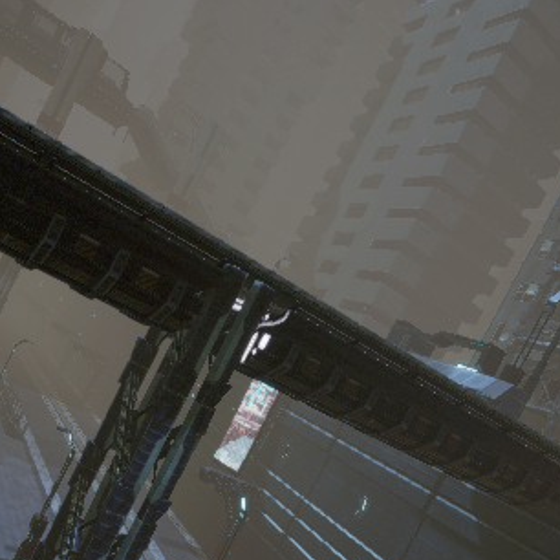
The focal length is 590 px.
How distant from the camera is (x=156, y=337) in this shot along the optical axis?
1467cm

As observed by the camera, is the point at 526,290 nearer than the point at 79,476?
No

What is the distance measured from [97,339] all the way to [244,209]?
96.5ft

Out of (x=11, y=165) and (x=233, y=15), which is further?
(x=233, y=15)

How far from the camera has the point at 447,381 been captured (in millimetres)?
14443

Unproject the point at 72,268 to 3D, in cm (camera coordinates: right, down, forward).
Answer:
(-394, -22, 1076)

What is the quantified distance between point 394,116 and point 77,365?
41217mm

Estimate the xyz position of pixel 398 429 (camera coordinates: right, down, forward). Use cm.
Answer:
(292, 387, 1524)

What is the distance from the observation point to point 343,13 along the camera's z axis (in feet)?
278

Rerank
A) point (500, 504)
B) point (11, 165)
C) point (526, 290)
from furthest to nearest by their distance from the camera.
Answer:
point (526, 290), point (500, 504), point (11, 165)

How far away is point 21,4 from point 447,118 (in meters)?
45.9

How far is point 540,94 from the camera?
58923mm

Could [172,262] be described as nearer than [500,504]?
Yes

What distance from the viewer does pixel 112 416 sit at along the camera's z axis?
14.3m

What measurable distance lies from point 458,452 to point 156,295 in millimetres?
9832

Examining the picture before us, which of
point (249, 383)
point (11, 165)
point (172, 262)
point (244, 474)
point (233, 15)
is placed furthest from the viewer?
point (233, 15)

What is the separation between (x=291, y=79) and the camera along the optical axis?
8149 centimetres

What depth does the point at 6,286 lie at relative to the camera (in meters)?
42.0

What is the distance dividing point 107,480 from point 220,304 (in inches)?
235

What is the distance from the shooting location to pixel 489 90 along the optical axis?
55.8 m

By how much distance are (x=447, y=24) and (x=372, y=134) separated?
448 inches

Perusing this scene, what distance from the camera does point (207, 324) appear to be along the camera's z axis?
41.2 ft

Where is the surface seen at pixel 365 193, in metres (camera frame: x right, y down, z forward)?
(7.64, -7.86, 61.26)
